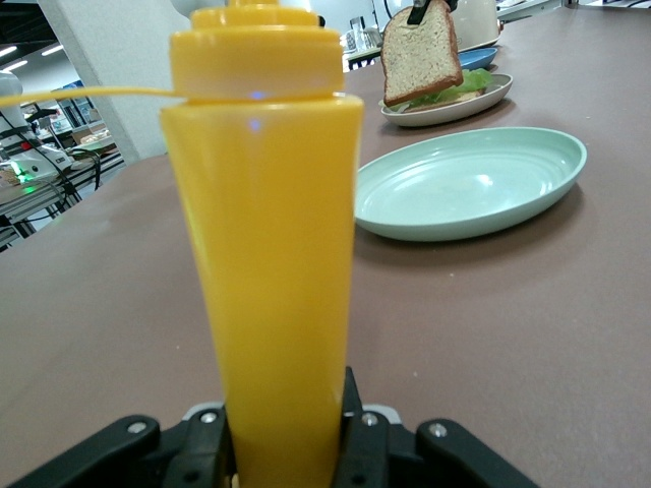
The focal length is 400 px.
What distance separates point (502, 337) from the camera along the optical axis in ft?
0.644

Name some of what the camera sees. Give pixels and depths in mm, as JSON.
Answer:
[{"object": "bottle", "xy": [270, 254], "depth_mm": 76}]

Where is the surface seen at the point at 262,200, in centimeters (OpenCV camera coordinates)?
(-1.2, -0.8, 7.1)

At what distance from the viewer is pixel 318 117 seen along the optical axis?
69 mm

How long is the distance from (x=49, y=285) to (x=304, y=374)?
0.477 metres

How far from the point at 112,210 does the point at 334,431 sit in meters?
0.681

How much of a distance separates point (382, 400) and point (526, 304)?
0.094 metres

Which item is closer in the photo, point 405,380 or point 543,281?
point 405,380

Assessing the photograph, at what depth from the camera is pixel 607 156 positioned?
329 millimetres

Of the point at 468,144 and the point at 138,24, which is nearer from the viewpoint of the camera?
the point at 468,144

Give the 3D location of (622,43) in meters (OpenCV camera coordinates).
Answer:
(0.494, -0.340, 0.656)

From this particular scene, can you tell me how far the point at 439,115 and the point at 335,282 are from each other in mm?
508

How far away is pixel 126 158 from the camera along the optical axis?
3.610ft

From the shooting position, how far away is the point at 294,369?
9.4 centimetres

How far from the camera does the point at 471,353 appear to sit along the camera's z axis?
0.193 metres

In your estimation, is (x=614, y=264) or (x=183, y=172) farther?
(x=614, y=264)

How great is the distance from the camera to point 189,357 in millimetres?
256

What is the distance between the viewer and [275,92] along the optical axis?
0.225 feet
